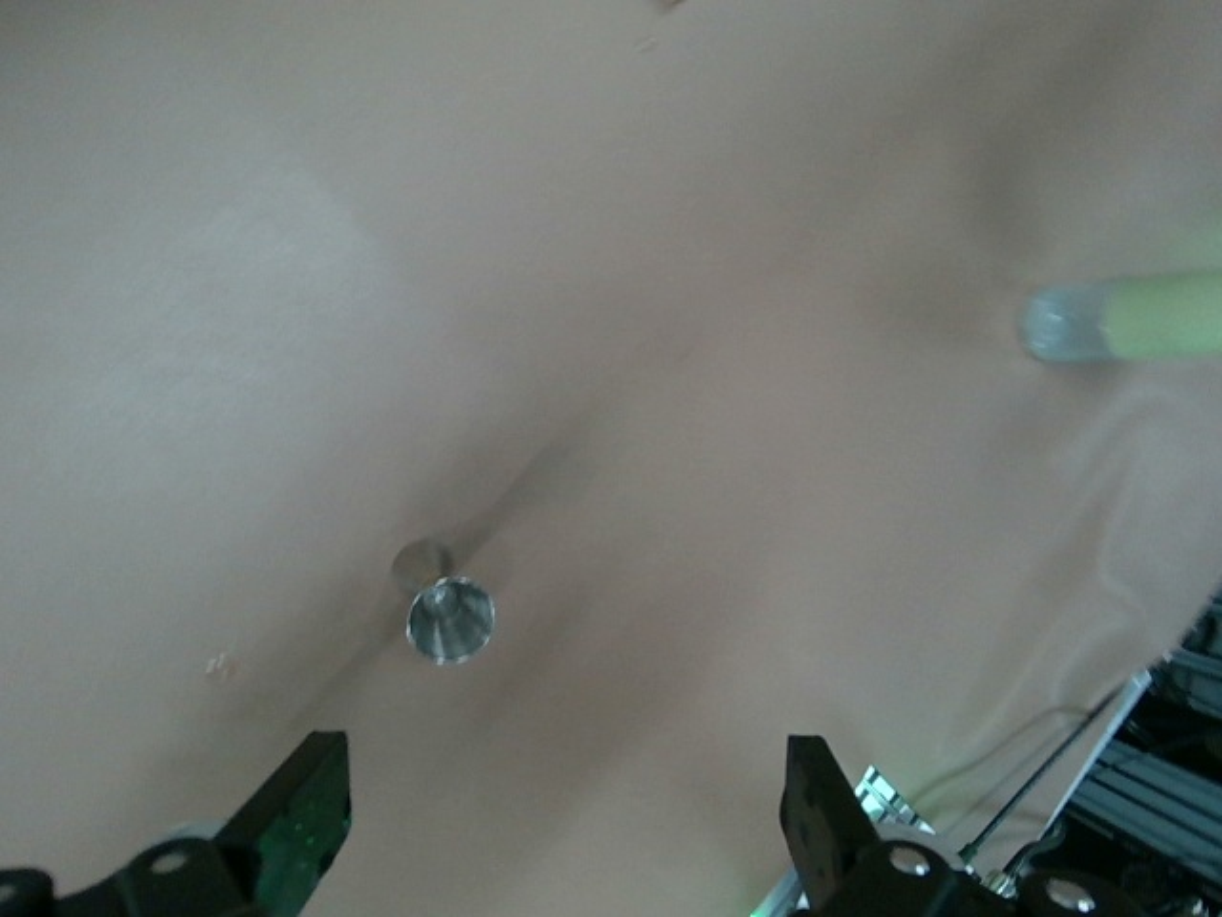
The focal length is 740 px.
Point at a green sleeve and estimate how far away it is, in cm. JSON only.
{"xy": [1127, 319], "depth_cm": 61.5}
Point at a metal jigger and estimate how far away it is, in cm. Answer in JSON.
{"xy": [449, 616], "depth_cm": 40.8}
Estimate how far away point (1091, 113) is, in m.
0.710
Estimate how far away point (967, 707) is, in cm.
72.7
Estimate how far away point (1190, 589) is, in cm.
84.6
